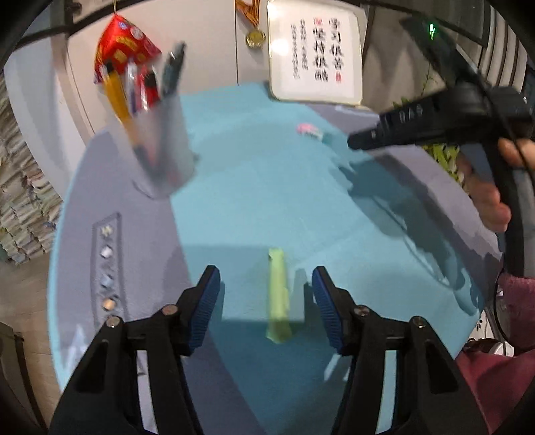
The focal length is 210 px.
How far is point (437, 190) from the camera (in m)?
0.223
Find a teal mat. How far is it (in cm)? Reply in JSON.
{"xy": [268, 187], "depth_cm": 21.0}
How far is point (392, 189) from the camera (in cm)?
21.7
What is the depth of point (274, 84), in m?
0.314
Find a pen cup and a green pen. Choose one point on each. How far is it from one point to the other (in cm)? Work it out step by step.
Pen cup: pixel (161, 147), depth ~ 14.5 cm
Green pen: pixel (278, 294), depth ~ 13.7 cm
Gap in the image plane ~ 14.7 cm
Depth gap = 14.5 - 13.7 = 0.8 cm
Total distance = sqrt(gap in the image plane**2 + depth gap**2) = sqrt(14.7**2 + 0.8**2) = 14.7 cm
